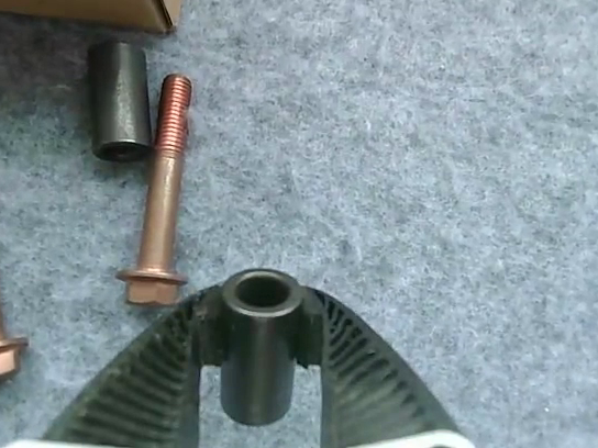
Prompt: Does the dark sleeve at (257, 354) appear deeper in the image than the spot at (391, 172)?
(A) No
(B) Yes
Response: A

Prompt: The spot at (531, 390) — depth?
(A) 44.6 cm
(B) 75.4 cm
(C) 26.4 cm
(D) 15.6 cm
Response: D

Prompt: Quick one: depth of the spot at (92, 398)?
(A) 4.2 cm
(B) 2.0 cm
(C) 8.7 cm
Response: C

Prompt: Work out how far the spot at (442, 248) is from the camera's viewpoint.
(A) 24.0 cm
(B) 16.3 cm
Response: B

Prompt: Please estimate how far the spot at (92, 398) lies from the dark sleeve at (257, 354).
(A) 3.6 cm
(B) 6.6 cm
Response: A

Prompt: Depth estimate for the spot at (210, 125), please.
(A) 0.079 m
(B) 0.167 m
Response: B

